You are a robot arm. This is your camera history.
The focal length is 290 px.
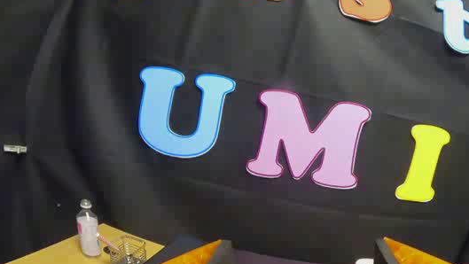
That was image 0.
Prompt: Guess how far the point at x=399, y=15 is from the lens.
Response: 840 millimeters

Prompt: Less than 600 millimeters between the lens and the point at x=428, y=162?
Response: no

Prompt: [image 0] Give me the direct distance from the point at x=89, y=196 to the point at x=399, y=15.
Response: 1324 millimeters

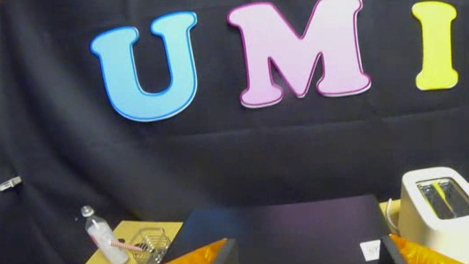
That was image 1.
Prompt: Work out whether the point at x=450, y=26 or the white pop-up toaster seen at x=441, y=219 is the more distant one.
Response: the point at x=450, y=26

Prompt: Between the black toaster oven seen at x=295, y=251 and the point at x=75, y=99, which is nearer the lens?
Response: the black toaster oven seen at x=295, y=251

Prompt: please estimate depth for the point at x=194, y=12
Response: 691 millimeters

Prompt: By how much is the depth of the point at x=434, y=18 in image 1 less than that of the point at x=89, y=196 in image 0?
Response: 288 millimeters

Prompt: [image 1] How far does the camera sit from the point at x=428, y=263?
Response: 92 millimeters

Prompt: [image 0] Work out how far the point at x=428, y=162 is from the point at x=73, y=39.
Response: 1369 millimeters

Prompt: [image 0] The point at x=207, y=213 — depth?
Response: 876 millimeters

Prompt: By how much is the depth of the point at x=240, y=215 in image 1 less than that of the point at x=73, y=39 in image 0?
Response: 481 millimeters

